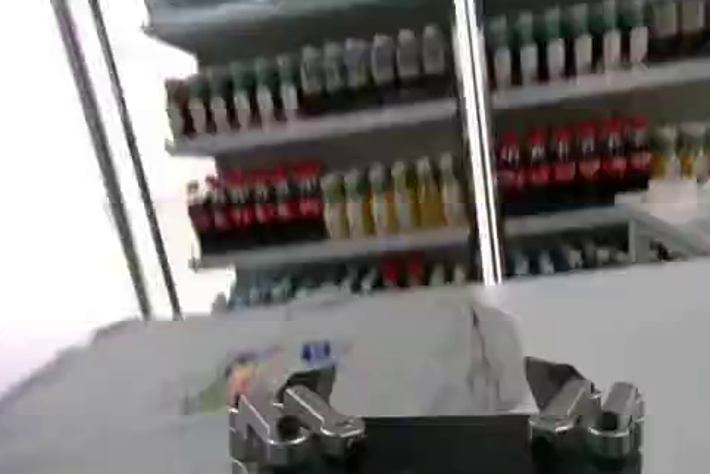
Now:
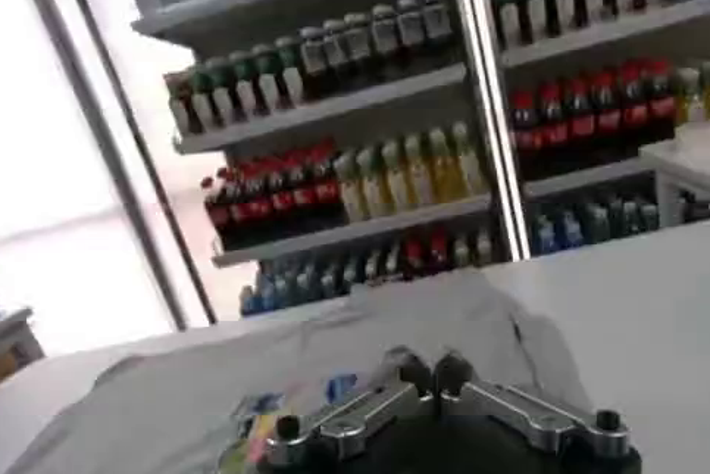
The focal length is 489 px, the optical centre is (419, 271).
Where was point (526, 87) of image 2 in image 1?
[515, 129]
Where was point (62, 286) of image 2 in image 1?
[33, 277]
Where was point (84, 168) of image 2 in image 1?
[73, 161]
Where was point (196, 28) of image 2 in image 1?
[201, 38]
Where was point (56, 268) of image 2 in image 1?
[29, 258]
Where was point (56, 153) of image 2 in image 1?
[47, 144]
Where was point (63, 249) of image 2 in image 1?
[40, 239]
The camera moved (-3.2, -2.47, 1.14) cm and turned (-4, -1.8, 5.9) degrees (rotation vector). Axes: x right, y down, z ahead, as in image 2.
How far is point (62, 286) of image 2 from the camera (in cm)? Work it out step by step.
In image 1: (33, 277)
Lens distortion: small
Without the rotation = (33, 277) rotated by (4, 1.8, -5.9) degrees = (59, 281)
Parallax in y = 281 - 286 = -5 px, too small to triangulate
Estimated depth ≈ 237.2 cm
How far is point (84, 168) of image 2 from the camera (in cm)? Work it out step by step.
In image 1: (73, 161)
Lens distortion: small
Without the rotation = (73, 161) rotated by (4, 1.8, -5.9) degrees = (79, 163)
Parallax in x = 79 - 84 = -5 px, too small to triangulate
Estimated depth ≈ 215.8 cm
